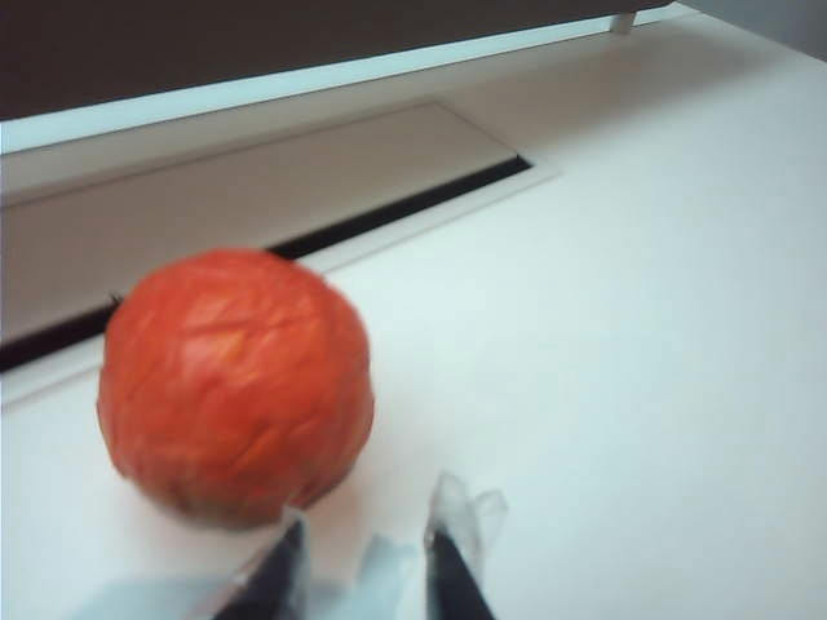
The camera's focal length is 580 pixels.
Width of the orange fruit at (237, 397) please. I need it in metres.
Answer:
Probably around 0.066 m.
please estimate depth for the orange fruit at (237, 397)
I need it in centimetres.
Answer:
That's 13.2 cm.
